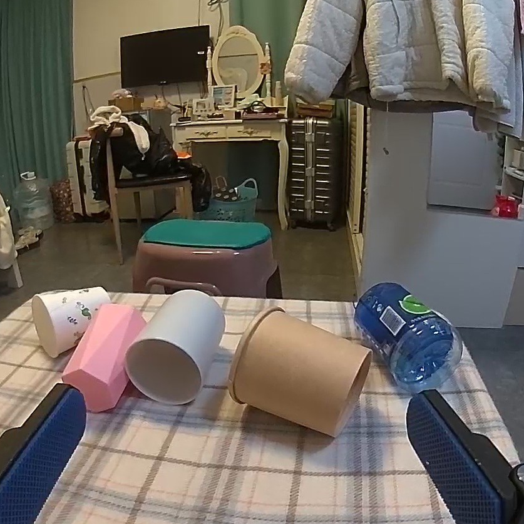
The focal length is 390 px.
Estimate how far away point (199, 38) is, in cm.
241.5
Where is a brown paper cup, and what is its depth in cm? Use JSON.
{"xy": [298, 371], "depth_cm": 26.5}
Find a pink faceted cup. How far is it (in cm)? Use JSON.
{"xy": [104, 357], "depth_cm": 31.0}
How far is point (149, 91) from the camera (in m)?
2.673
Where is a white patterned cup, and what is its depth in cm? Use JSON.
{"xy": [66, 318], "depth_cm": 37.3}
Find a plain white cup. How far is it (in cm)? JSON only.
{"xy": [176, 348], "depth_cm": 30.1}
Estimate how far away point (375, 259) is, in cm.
128.1
